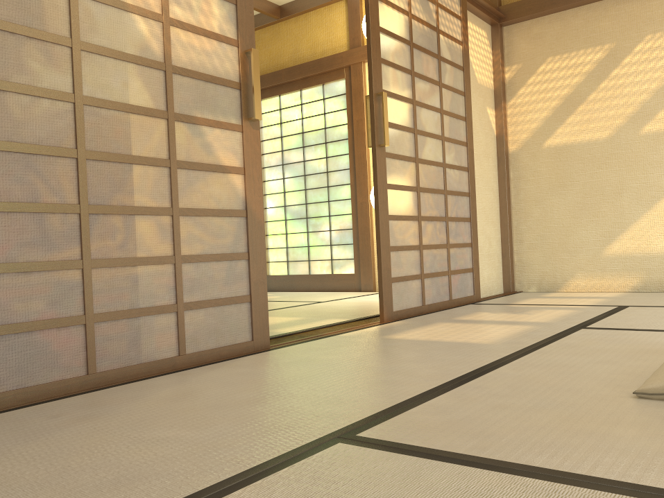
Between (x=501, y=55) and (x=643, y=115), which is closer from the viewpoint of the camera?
(x=643, y=115)

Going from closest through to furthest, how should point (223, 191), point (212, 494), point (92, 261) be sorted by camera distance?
point (212, 494) → point (92, 261) → point (223, 191)

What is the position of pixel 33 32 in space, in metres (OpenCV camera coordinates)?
(-0.92, -0.67, 1.91)

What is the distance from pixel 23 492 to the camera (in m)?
1.11

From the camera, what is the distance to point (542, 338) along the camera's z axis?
257 centimetres

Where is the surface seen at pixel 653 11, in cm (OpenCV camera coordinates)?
(235, -173, 449)

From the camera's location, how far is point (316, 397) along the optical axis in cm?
172

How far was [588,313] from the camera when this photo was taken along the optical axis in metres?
3.38

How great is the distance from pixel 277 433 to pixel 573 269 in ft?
13.3

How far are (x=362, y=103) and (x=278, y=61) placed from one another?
128 centimetres

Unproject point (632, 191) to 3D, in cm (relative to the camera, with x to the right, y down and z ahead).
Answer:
(225, -43, 461)

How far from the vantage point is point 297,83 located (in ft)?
21.3

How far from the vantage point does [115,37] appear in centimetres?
215

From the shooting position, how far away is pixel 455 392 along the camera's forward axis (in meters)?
1.70

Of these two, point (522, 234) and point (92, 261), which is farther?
point (522, 234)

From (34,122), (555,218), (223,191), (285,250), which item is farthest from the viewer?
(285,250)

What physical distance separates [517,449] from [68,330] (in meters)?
1.43

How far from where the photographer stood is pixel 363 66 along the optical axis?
19.5ft

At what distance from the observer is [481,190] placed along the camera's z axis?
4.84 m

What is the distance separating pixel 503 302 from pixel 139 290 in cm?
280

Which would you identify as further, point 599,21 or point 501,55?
point 501,55

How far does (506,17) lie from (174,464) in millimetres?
4807

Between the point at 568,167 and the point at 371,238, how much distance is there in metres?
1.91
